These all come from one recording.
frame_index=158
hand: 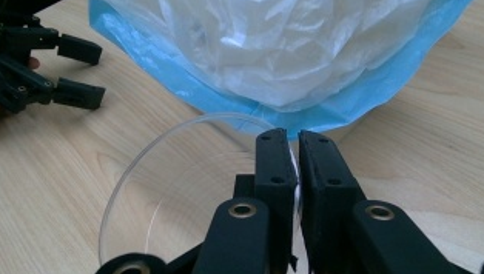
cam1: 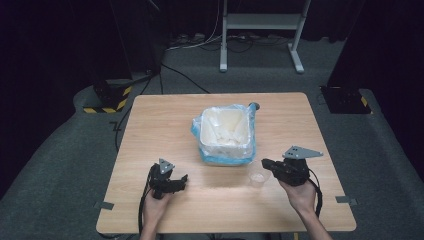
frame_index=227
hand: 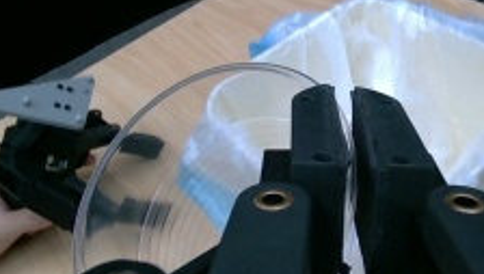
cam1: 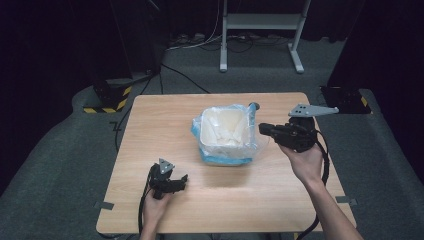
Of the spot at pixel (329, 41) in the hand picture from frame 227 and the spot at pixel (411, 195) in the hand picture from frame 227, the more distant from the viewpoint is the spot at pixel (329, 41) in the hand picture from frame 227.
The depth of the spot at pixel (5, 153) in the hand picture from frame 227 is 37.3 centimetres.
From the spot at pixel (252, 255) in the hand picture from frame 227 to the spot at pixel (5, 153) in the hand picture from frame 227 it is 35.6 centimetres.
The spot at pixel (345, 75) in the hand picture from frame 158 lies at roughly 16.2 centimetres from the camera.
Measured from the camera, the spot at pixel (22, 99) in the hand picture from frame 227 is 34.3 centimetres away.
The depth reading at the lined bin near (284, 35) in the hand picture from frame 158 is 13.2 centimetres.
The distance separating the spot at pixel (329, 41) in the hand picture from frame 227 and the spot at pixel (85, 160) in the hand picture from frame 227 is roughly 25.6 centimetres.
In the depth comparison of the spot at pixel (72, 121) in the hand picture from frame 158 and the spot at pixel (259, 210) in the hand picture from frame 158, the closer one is the spot at pixel (259, 210) in the hand picture from frame 158.
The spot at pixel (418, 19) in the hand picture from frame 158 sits 18.0 centimetres from the camera.
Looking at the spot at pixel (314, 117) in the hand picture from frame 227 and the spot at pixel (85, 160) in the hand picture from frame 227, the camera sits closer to the spot at pixel (314, 117) in the hand picture from frame 227.
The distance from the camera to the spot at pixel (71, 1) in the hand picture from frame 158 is 50.3 centimetres.
